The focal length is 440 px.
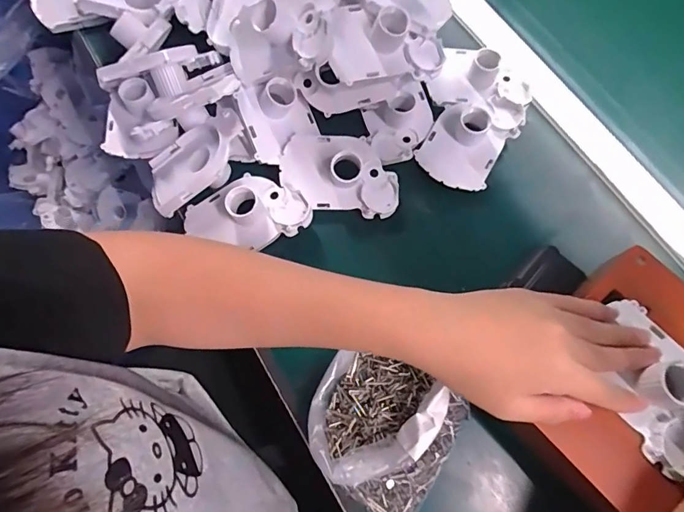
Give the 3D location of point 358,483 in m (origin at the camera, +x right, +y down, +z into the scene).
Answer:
(0.012, 0.159, 0.308)

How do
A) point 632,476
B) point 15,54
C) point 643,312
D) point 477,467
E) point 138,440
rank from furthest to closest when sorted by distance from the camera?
point 15,54 → point 477,467 → point 643,312 → point 632,476 → point 138,440

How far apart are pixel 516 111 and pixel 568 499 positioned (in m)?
0.32

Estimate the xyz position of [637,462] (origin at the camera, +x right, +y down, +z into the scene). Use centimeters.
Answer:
(17.9, 12.6, 26.9)

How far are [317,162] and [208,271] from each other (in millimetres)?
151

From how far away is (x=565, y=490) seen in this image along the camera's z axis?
0.31 metres

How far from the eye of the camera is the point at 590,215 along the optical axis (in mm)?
401

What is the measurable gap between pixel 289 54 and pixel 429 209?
0.18 metres

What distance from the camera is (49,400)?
213 millimetres

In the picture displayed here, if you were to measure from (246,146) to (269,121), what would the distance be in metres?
0.03

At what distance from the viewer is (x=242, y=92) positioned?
38.5cm

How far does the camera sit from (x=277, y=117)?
15.60 inches

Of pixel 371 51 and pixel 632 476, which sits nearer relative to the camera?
pixel 632 476

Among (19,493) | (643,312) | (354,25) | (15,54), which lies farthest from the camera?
(15,54)

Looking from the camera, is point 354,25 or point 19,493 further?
point 354,25

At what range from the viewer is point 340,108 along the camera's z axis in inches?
15.52

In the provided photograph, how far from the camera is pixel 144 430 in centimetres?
24.1

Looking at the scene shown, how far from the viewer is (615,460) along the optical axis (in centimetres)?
26.9

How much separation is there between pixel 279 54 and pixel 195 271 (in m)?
0.19

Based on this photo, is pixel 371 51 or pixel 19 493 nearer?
pixel 19 493

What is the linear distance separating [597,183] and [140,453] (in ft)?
1.40

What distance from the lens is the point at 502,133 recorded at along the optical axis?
1.320 ft

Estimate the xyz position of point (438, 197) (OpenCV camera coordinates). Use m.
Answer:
(0.087, -0.053, 0.400)
